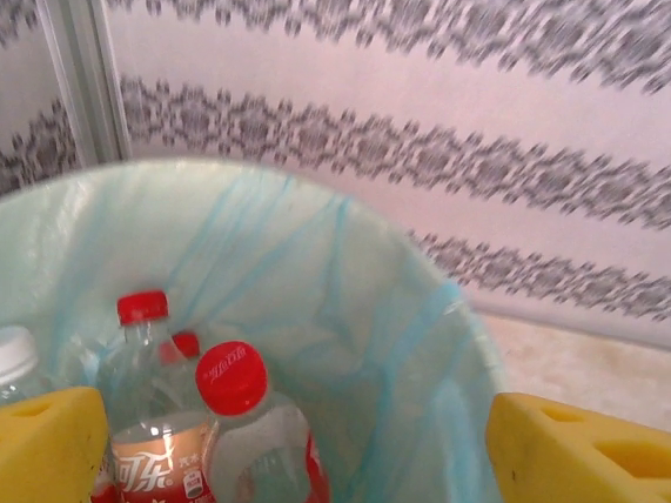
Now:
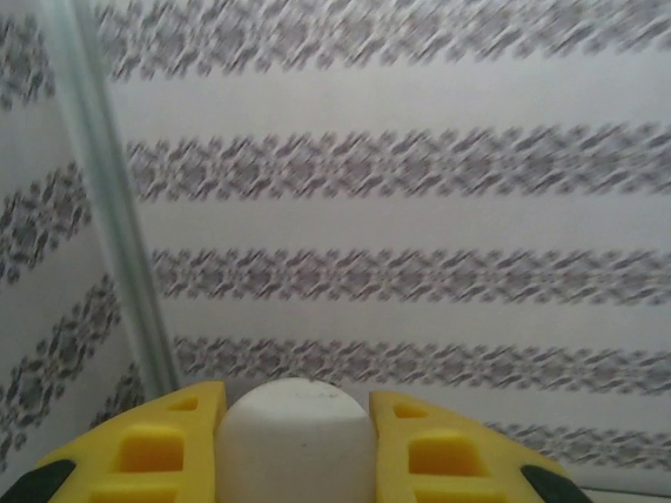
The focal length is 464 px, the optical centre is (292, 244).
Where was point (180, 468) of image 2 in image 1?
on the gripper
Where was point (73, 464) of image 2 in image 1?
on the gripper
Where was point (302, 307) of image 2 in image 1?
[315, 50]
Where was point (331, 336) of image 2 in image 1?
[346, 103]
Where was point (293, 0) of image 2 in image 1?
out of view
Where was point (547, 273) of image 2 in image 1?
out of view
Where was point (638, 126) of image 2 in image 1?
out of view
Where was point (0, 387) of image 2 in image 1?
out of view
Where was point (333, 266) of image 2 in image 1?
out of view
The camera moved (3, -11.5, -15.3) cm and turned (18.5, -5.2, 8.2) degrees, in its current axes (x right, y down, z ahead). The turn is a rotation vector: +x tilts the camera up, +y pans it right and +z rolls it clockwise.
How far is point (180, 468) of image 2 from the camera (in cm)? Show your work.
Same point in image 1: it moves with the camera, so can't triangulate
Depth ≈ 6.6 cm
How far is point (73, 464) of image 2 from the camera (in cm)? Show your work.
Same point in image 1: it moves with the camera, so can't triangulate
Depth ≈ 6.4 cm
